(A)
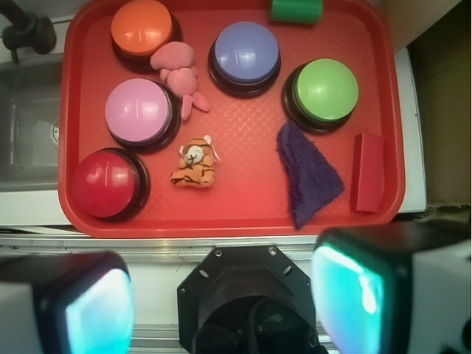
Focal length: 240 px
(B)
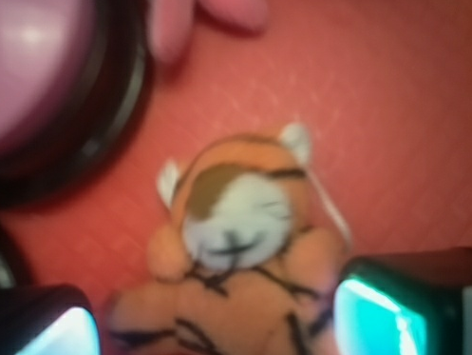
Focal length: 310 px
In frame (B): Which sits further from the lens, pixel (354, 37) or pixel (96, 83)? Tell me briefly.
Farther: pixel (354, 37)

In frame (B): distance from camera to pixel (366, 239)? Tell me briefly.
Roughly 0.088m.

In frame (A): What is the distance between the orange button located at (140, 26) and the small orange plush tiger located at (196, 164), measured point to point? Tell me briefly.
Best guess: 0.163m.

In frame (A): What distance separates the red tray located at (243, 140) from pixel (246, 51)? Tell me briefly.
Close to 0.098m.

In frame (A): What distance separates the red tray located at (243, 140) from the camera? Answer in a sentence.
The camera is 0.291m from the red tray located at (243, 140).

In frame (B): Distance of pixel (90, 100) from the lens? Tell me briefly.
About 0.073m from the camera.

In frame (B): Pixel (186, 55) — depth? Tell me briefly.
Looks like 0.098m.

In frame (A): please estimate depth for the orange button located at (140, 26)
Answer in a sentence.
It's 0.256m away.

